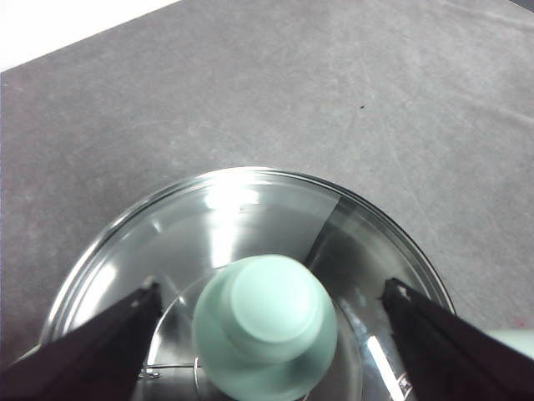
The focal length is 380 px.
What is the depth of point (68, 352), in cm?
8.1
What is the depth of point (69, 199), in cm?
33.1
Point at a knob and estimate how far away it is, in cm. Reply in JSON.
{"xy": [265, 322], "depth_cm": 10.8}
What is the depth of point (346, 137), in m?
0.40
